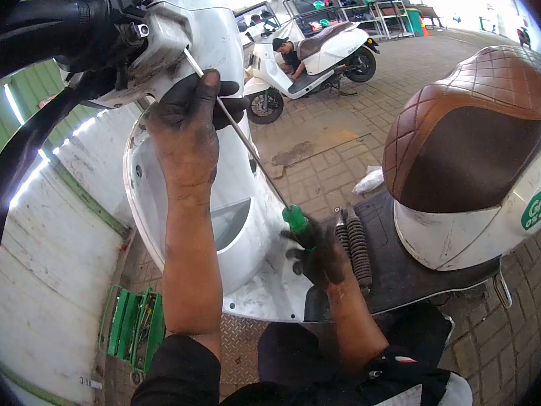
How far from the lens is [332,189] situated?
1.28 metres

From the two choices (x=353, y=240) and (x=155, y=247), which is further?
(x=353, y=240)

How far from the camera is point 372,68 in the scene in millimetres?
2031

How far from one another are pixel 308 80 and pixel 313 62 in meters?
0.23

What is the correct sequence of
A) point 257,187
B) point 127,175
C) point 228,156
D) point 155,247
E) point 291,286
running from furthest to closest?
point 291,286
point 257,187
point 228,156
point 155,247
point 127,175

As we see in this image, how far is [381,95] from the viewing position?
180.4 cm

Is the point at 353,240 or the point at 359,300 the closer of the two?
the point at 359,300

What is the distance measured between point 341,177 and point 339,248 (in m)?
1.07

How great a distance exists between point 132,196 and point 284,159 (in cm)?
158.4

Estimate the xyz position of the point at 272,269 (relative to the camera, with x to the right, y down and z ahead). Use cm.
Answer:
(0.6, 16.2, 49.0)

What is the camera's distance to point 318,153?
5.302 ft

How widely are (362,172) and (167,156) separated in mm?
1280

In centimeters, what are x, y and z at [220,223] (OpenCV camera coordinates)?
(-9.8, 4.1, 39.8)

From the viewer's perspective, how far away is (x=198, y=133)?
169mm

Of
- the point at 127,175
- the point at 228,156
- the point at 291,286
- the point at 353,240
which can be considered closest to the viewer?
the point at 127,175

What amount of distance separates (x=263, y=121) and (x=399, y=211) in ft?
7.23

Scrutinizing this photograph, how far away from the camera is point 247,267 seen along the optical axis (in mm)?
373

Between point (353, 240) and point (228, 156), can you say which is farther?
point (353, 240)

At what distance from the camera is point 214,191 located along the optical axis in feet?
1.09

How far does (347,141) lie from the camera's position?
1.54 meters

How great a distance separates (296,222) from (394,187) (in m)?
0.22

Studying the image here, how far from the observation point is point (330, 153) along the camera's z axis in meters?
1.52

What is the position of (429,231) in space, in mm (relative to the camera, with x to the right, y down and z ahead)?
(355, 64, 362)
